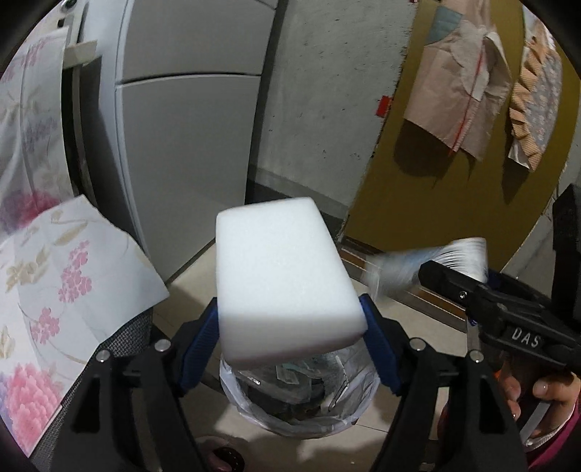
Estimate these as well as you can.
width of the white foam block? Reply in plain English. Best guess: 66 millimeters.
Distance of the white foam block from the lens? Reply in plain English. Approximately 103 millimeters.
